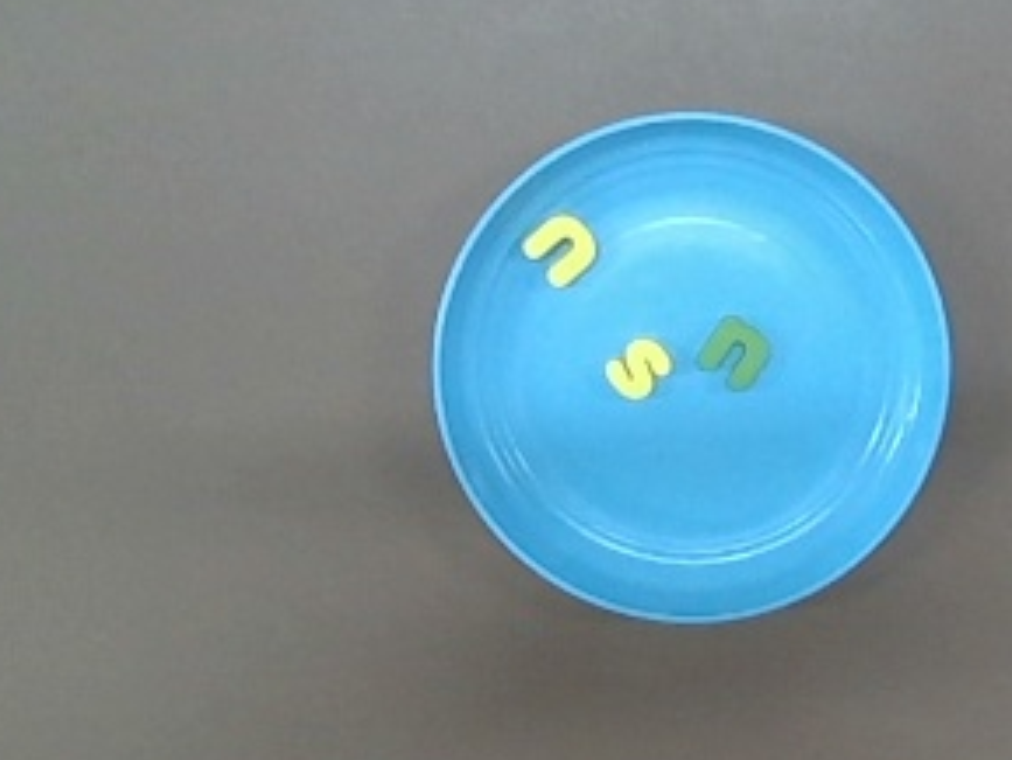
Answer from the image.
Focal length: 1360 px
Can you estimate how wide the blue plate actually is?
1: 11.9 inches
2: 5.1 inches
3: 7.8 inches
Answer:
3
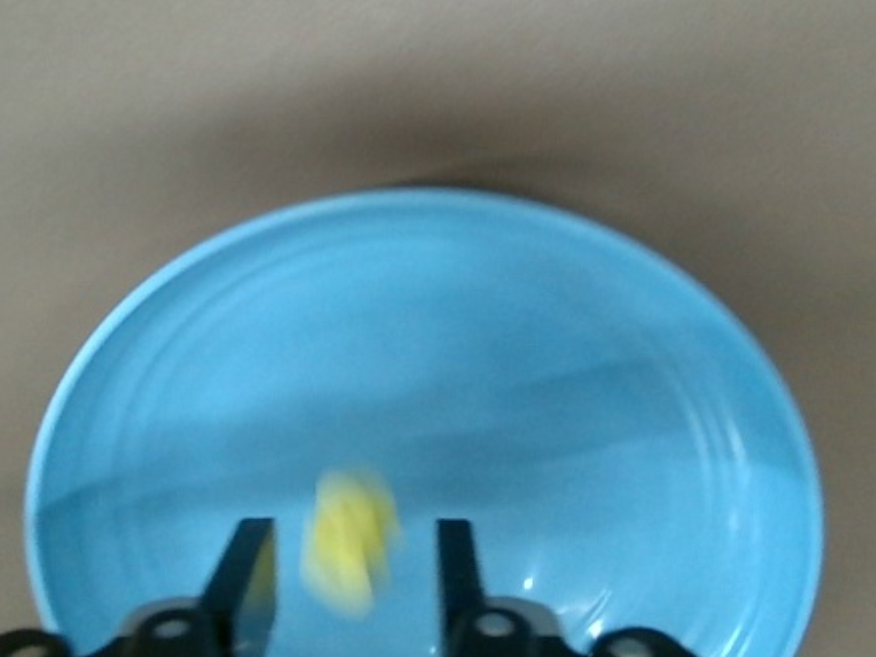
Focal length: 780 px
Can you estimate how wide the blurred yellow letter actually is in inches?
Answer:
0.9 inches
